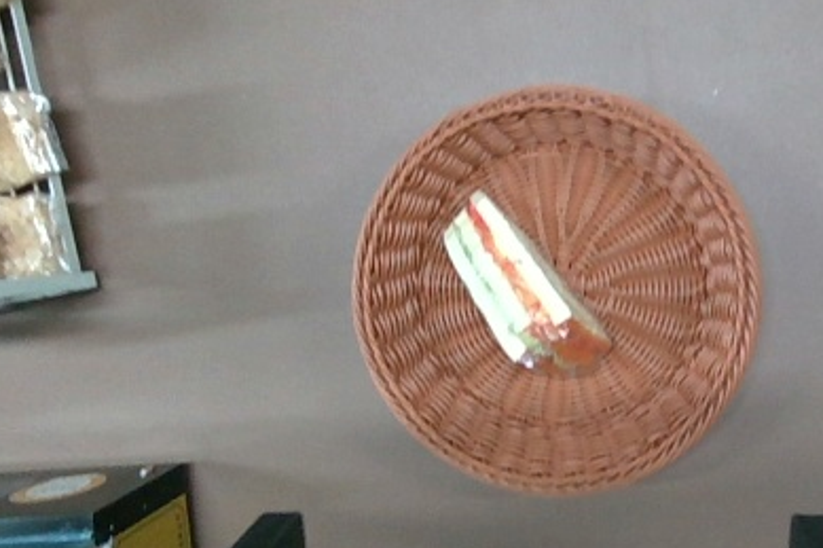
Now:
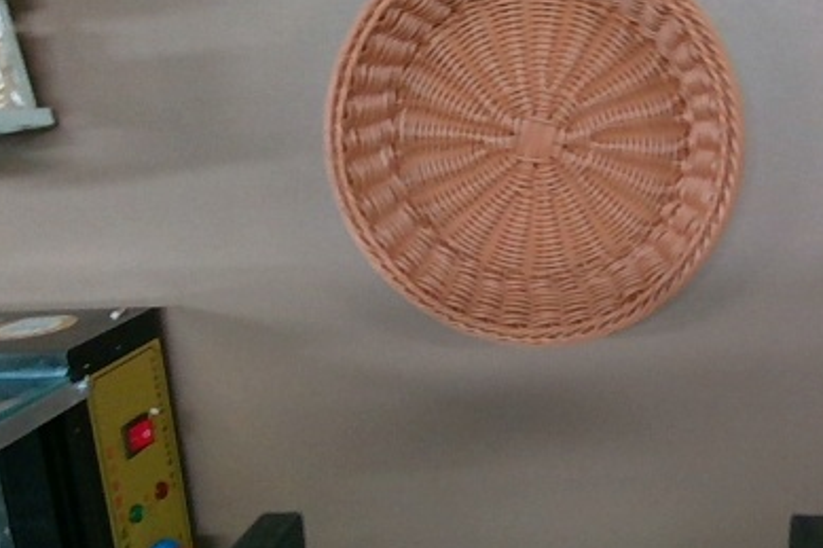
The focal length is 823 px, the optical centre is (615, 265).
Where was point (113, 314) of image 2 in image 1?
[142, 471]
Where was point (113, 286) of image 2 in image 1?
[143, 443]
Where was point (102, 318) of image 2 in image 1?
[131, 476]
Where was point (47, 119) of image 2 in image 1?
[90, 282]
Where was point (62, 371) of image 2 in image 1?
[87, 533]
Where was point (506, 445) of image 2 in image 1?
out of view
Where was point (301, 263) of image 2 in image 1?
[327, 415]
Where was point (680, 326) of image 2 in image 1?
[707, 470]
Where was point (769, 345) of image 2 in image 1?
[799, 487]
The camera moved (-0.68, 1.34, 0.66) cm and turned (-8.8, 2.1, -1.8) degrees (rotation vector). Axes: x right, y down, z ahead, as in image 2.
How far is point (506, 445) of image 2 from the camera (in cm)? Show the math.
Match in image 1: out of view, so can't triangulate
Depth ~ 68.3 cm
